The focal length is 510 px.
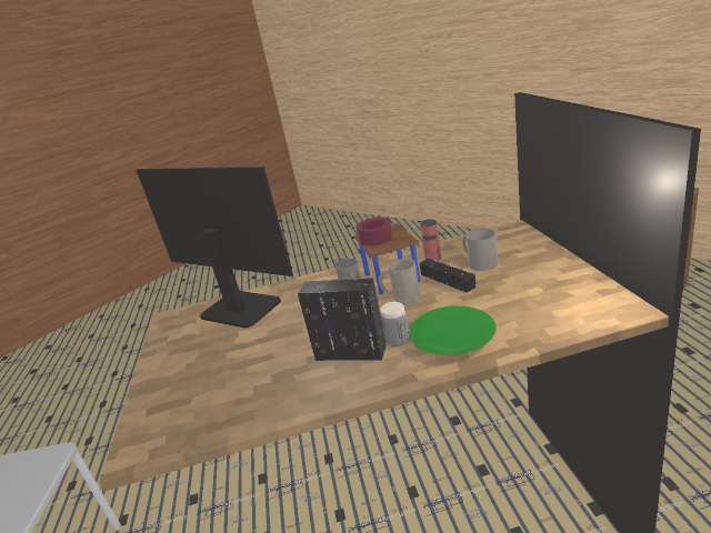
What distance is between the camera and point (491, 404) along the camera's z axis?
233.2 centimetres

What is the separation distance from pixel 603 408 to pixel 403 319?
80.6 centimetres

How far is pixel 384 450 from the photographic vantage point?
7.254 feet

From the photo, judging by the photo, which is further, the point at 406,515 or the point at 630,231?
the point at 406,515

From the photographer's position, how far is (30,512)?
5.437 feet

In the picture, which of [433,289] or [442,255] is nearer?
[433,289]

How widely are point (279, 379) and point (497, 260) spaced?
75.0 cm

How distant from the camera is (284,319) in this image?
4.959 ft

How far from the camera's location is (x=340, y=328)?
1.229 meters

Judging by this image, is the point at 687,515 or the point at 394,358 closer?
the point at 394,358

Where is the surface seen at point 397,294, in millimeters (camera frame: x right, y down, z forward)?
(118, 81, 1448)

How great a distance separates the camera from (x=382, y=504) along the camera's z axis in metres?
1.970

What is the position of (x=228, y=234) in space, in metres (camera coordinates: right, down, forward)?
(-0.364, -0.090, 1.471)

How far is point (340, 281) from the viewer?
4.022 ft

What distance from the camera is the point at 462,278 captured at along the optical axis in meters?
1.445

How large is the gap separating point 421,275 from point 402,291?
0.600ft

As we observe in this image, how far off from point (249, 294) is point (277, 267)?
292mm
